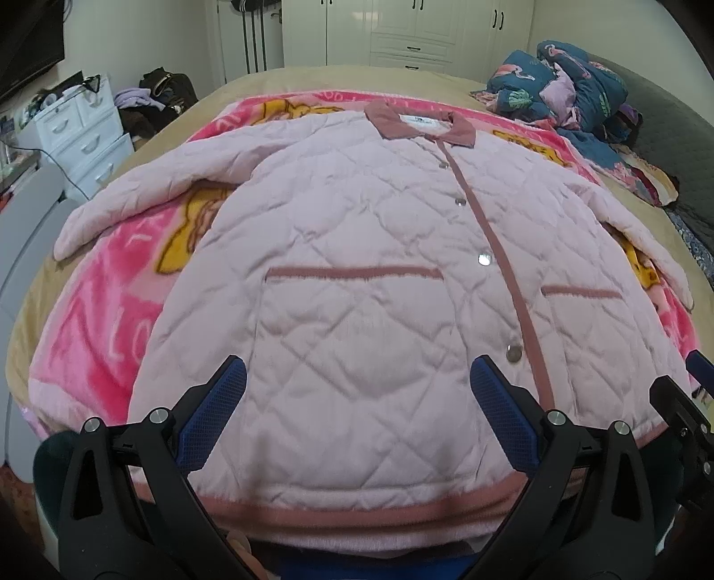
Query: Who's farther from the camera here, pixel [509, 174] or pixel [380, 48]?
1: pixel [380, 48]
2: pixel [509, 174]
Result: 1
Query: Who's farther from the camera here, pixel [280, 271] or pixel [312, 194]?
1: pixel [312, 194]
2: pixel [280, 271]
Result: 1
Query: Who's farther from the camera here, pixel [517, 437] or pixel [352, 88]?
1: pixel [352, 88]
2: pixel [517, 437]
Result: 1
Query: Is the separation between pixel [260, 486] and the camera under 5.7 centimetres?
1: Yes
2: No
Result: 2
